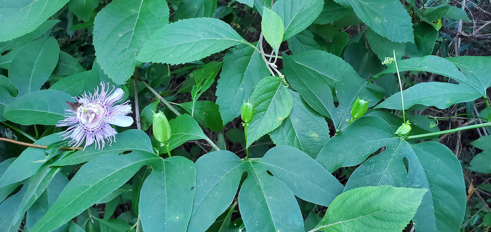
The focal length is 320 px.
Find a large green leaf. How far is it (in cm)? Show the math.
Position in the image: (189, 41)
Opposite edges: (138, 54), (236, 32)
Size in pixels = √((236 − 138)² + (54 − 32)²) = 100 px
Physical size ≈ 8.6 cm
Distance from the camera = focal length × physical size / size in pixels = 320 × 8.6 / 100 = 27.5 cm
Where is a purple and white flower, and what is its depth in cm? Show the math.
Position in the image: (96, 118)
Opposite edges: (64, 138), (124, 94)
Size in pixels = √((124 − 64)² + (138 − 94)²) = 74 px
Physical size ≈ 6.5 cm
Distance from the camera = focal length × physical size / size in pixels = 320 × 6.5 / 74 = 28.1 cm
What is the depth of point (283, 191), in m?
0.236
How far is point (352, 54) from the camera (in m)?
0.387
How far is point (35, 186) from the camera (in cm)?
26.1
